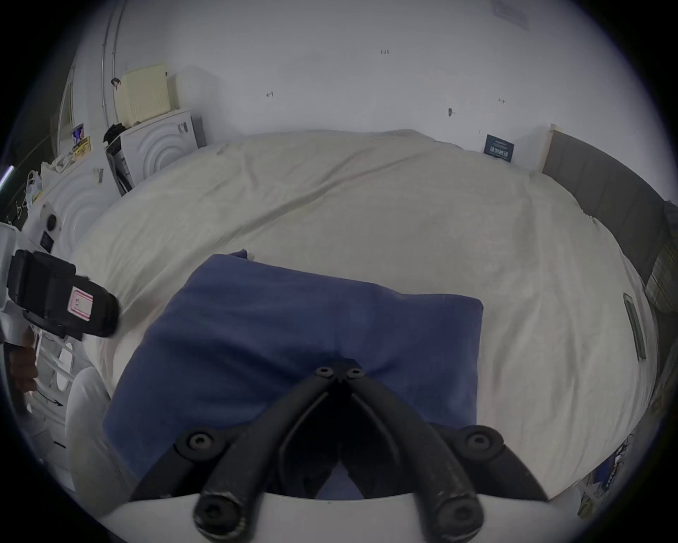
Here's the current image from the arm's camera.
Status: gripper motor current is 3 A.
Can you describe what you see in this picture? My gripper is over a folded blue cloth on a bed with a pale sheet, with a white wall behind it and white appliances off to the left.
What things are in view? I can see a bed with a pale sheet, a blue cloth, a grey headboard, white appliances, a black device with a label, and gripper jaws.
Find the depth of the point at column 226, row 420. 80 millimeters.
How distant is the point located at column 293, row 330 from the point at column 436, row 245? Approximately 175 millimeters.
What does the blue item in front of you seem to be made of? Soft fabric
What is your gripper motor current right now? 3 A
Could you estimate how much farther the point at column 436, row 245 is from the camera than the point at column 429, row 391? 113 millimeters, approximately.
